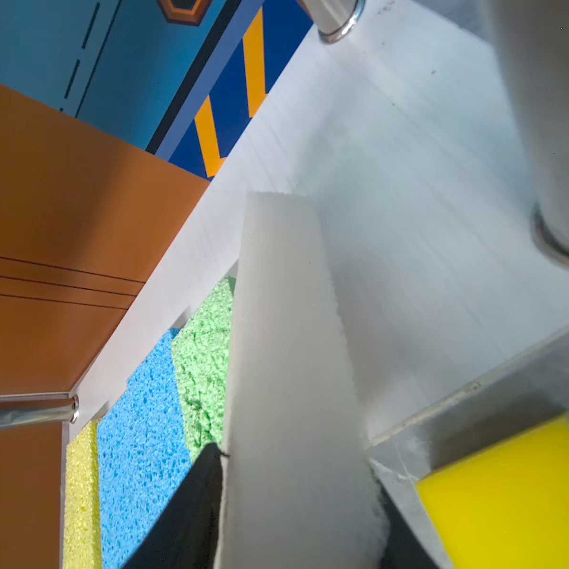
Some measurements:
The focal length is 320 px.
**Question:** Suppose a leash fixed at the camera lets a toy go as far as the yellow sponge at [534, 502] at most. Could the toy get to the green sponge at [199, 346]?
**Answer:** no

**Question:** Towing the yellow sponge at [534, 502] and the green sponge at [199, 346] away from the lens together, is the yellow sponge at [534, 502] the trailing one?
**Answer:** yes

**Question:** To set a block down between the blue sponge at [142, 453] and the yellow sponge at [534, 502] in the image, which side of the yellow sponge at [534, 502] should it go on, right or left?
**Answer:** left

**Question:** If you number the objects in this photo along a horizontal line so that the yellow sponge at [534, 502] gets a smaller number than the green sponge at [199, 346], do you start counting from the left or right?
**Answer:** right

